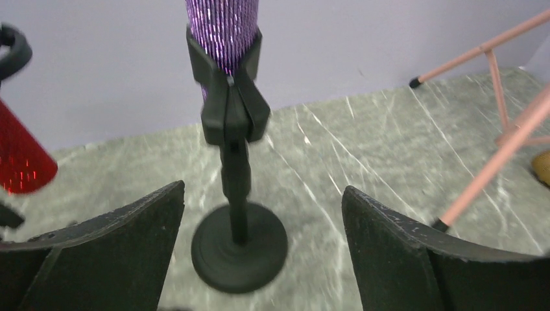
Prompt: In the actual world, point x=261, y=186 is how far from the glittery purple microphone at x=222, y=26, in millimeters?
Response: 257 mm

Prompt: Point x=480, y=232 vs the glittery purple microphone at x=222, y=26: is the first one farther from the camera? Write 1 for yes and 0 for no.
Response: 1

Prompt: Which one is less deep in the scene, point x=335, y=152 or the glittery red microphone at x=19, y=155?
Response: The glittery red microphone at x=19, y=155

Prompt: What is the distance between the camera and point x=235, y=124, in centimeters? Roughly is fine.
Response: 15 cm

